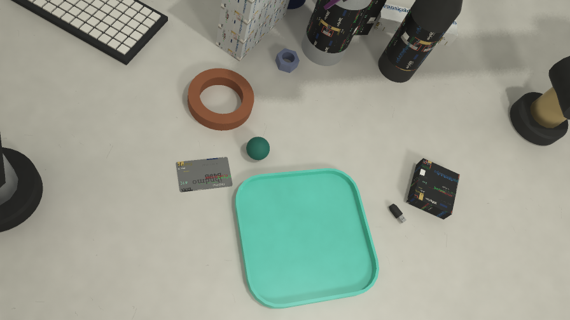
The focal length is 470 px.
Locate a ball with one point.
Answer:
(257, 148)

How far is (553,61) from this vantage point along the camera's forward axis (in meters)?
1.087

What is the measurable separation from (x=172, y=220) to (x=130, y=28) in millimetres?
366

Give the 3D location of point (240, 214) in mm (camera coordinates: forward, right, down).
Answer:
(757, -71, 87)

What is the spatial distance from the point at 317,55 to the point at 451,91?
29.6 cm

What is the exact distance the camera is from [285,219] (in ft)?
2.526

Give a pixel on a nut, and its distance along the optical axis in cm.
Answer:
(289, 56), 91.3 cm

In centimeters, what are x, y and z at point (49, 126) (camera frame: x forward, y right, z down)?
(75.6, -37.7, -5.3)

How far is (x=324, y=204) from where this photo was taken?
0.798m

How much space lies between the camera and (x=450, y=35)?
1005mm

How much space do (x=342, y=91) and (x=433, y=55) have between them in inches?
9.67

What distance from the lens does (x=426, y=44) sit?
2.793ft

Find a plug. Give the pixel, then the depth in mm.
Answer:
(397, 213), 809 mm

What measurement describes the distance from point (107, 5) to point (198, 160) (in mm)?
346

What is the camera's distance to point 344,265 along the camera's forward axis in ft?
2.484

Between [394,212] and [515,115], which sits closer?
[394,212]

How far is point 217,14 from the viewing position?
93.3 centimetres

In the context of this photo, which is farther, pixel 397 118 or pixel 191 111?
pixel 397 118

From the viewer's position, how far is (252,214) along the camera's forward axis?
2.499 feet

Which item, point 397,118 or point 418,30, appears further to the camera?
point 397,118

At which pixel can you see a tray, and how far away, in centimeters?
[304,237], 76.3 centimeters
